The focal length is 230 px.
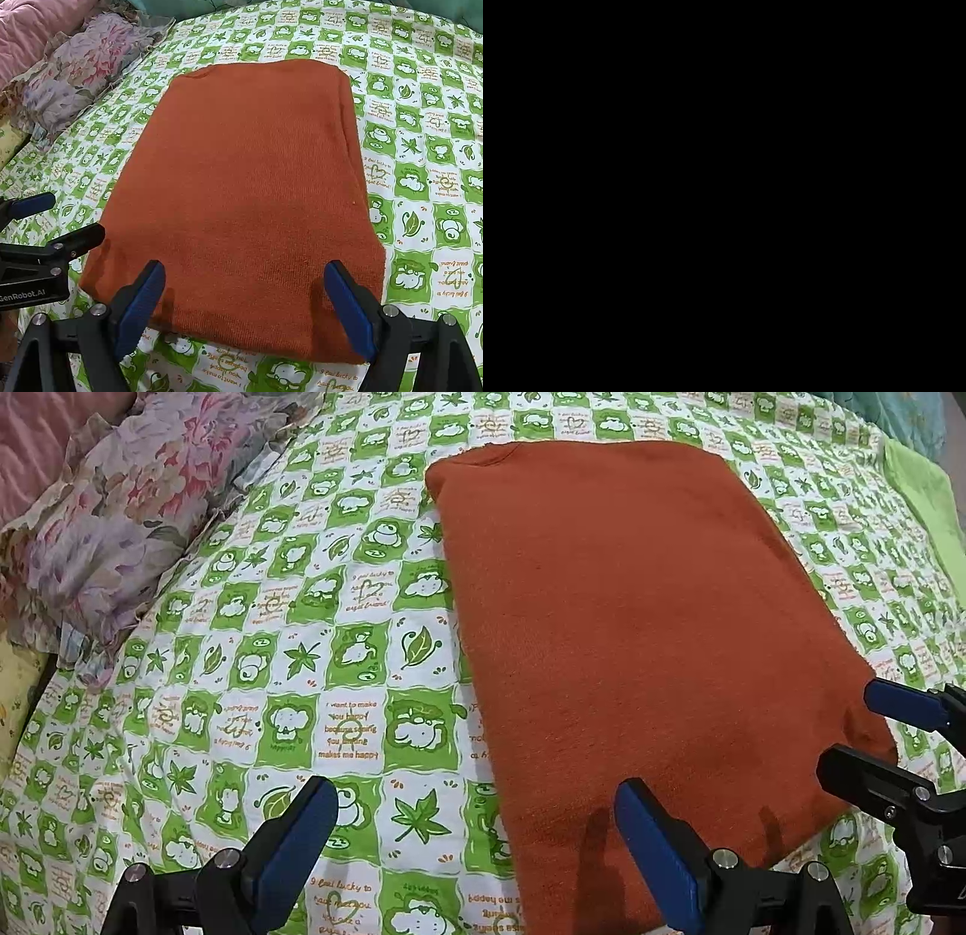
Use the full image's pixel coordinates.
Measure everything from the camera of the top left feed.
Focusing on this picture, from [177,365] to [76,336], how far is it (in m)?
0.117

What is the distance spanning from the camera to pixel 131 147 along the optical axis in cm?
29.3

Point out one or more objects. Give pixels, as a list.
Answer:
- bedsheet (453, 162)

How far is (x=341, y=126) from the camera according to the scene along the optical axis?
0.569ft

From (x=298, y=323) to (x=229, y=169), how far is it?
0.122 metres

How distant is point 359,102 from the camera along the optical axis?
0.239m

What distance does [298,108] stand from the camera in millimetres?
196

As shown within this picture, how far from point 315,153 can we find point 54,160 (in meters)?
0.472

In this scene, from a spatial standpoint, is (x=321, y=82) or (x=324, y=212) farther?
(x=321, y=82)

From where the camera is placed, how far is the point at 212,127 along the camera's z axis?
214 millimetres

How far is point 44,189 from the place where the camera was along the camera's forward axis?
12.13 inches

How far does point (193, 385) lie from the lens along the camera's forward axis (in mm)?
129

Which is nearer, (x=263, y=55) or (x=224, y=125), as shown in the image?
(x=224, y=125)

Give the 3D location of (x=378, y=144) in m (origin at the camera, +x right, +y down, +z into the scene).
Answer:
(0.144, -0.055, 0.210)

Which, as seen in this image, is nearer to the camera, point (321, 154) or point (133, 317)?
point (133, 317)

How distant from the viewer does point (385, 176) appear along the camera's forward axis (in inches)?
7.57

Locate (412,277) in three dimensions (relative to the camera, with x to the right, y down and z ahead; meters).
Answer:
(0.132, 0.062, 0.137)

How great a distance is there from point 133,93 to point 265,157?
34.8 cm
